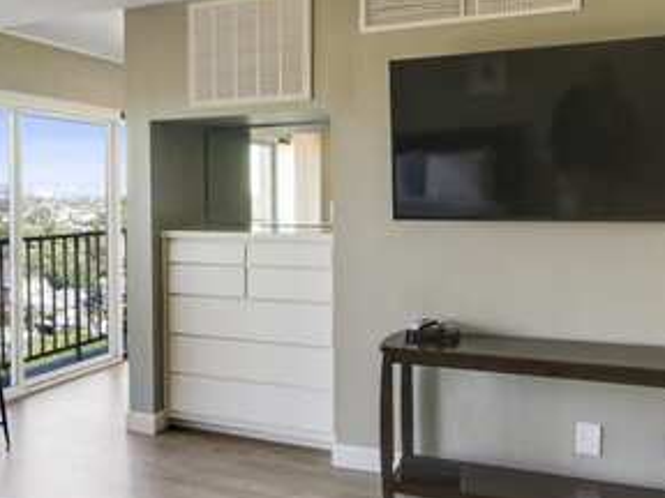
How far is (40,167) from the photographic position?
5008mm

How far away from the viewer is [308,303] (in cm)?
391

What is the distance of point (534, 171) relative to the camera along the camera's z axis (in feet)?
10.8

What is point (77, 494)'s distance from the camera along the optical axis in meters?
3.26

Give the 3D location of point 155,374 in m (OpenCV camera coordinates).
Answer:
(-0.99, 0.71, 4.17)

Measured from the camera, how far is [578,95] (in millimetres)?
3188

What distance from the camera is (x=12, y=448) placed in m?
3.79

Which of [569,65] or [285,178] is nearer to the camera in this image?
[569,65]

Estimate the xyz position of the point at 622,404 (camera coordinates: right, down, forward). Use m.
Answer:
(1.13, 0.62, 3.39)

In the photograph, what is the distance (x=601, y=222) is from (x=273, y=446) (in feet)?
6.31

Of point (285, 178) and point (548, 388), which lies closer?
point (548, 388)

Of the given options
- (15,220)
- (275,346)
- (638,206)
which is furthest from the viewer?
(15,220)

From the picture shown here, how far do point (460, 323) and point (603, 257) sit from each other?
2.12 feet

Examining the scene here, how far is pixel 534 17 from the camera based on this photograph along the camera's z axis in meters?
3.42

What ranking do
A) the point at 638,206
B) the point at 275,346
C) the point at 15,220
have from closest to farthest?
the point at 638,206 → the point at 275,346 → the point at 15,220

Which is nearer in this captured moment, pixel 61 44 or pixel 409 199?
pixel 409 199

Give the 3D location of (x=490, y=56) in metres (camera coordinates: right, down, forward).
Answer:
(0.63, -0.80, 3.26)

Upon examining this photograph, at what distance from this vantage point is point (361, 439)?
3.79 meters

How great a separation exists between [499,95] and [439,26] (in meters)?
0.49

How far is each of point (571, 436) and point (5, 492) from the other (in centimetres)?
244

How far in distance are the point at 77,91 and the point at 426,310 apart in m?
3.16

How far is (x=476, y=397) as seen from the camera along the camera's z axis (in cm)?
357

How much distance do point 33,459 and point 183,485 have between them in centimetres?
83
